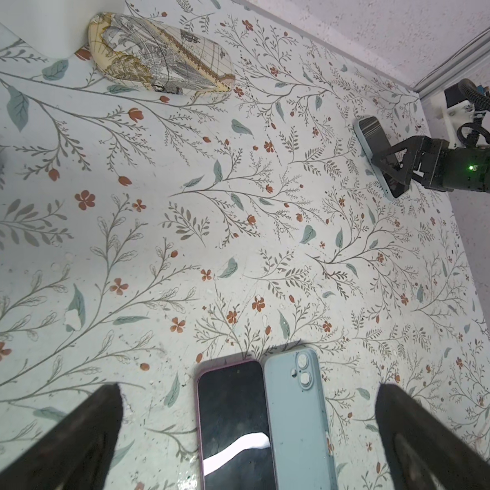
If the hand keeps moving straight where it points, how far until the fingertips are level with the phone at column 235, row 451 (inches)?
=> Something like 3.2 inches.
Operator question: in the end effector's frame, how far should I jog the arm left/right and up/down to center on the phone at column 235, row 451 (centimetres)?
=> You'd move 1.6 centimetres to the left and 18.5 centimetres down.
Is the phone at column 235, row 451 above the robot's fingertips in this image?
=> No.
